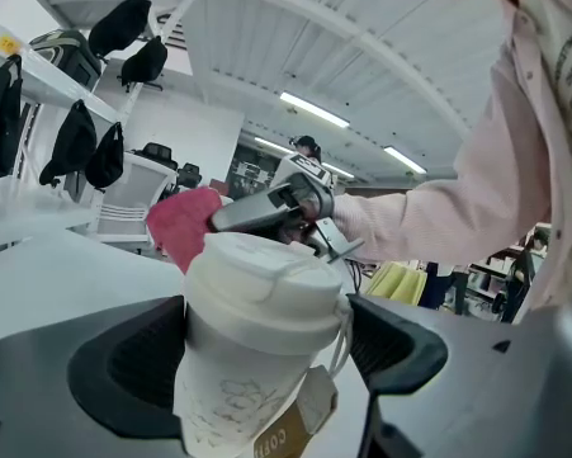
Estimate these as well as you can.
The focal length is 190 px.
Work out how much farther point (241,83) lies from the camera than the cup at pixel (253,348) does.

It's 282 centimetres deeper.

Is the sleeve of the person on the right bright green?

No, the sleeve is pale pink.

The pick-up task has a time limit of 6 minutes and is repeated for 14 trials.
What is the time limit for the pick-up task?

The time limit is 6 minutes.

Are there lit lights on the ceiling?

Yes, several long lights are lit on the ceiling.

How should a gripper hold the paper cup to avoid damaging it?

Grip it gently around the sides and keep it upright so it isn't crushed or spilled.

